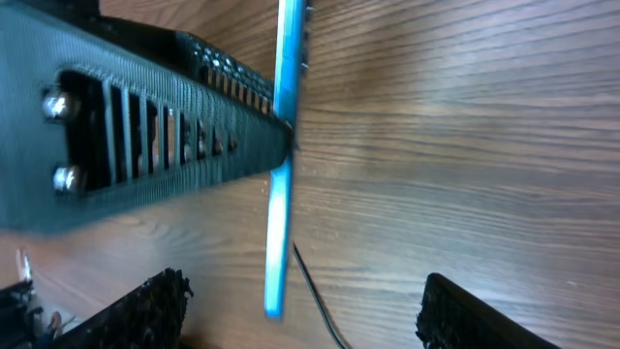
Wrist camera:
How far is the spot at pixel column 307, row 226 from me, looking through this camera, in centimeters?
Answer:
Around 34.2cm.
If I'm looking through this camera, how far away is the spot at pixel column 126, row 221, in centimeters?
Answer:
50.2cm, roughly.
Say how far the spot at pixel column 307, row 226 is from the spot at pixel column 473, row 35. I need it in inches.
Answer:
They're about 9.1in apart.
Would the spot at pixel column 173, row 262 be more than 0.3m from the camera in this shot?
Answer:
Yep
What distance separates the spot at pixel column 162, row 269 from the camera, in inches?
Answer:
Somewhere near 19.1in.
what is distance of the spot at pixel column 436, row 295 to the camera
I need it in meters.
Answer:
Somewhere near 0.087m.
